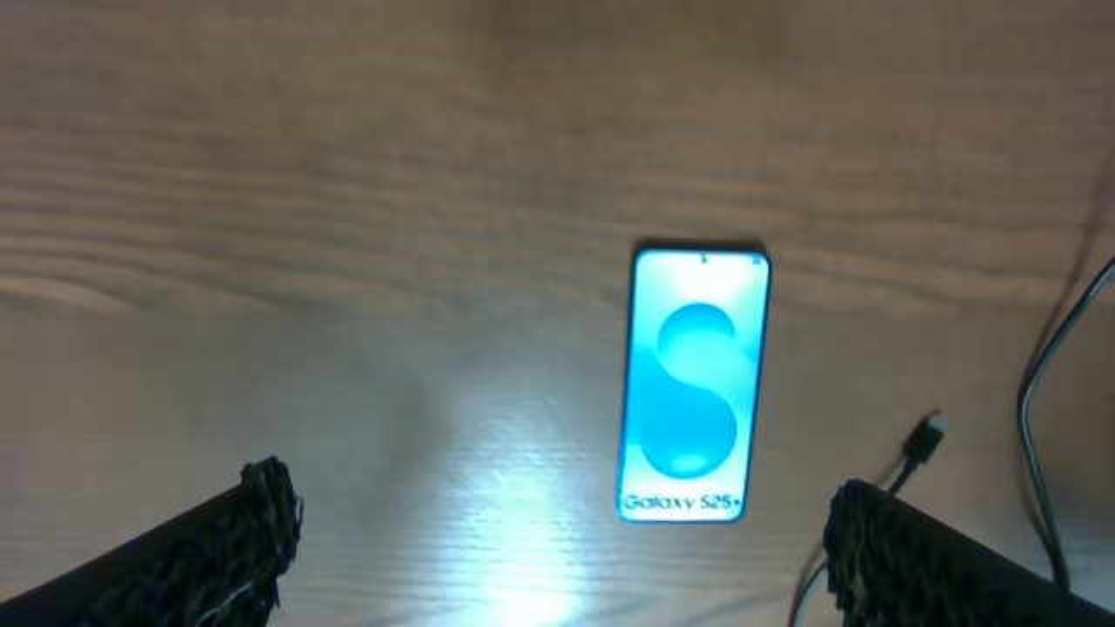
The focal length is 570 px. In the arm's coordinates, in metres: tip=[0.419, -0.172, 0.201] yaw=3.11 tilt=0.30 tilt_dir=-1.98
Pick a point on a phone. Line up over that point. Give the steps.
Phone: pixel (699, 281)
Spot straight below the gripper: (514, 306)
Gap right in the picture ~ 0.097 m
Gap up in the picture ~ 0.014 m
Picture right, in the arm's axes = (cos(yaw), sin(yaw)) = (cos(3.11), sin(3.11)) = (-1.000, 0.032)
Picture up, in the arm's axes = (-sin(yaw), cos(yaw)) = (-0.032, -1.000)
Move = gap right * picture right + gap up * picture up = 0.097 * (-1.000, 0.032) + 0.014 * (-0.032, -1.000) = (-0.097, -0.011) m
Target = tip + move = (0.419, -0.172) + (-0.097, -0.011) = (0.322, -0.183) m
Distance to move = sqrt((-0.097)**2 + (-0.011)**2) = 0.098 m
Already lined up (within 0.02 m)? 0.098 >= 0.02, so no
